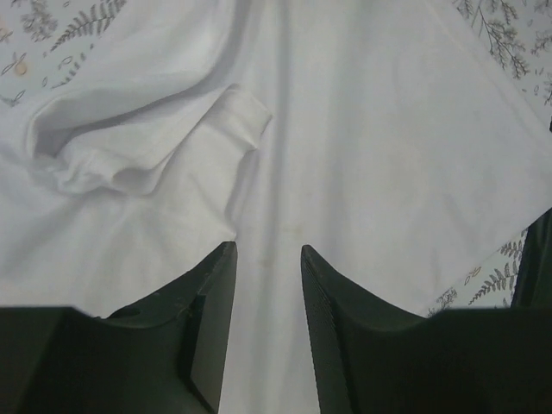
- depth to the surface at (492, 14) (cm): 25.5
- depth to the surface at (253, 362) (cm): 25.6
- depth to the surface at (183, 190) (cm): 24.9
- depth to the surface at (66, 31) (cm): 24.1
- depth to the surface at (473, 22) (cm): 25.5
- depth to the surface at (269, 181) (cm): 25.2
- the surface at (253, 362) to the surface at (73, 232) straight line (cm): 16.5
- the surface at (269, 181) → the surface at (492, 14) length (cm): 21.3
